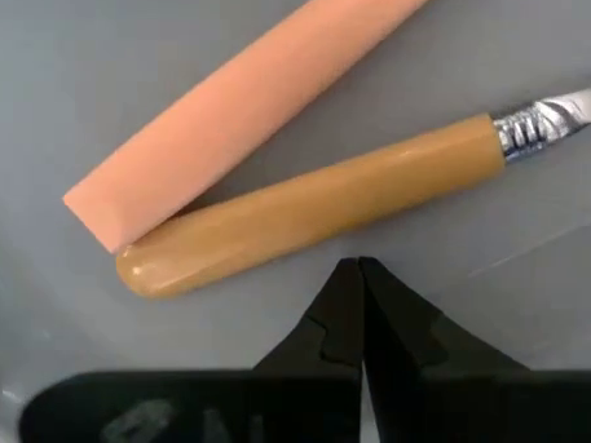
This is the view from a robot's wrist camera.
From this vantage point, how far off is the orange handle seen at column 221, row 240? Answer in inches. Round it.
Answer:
4
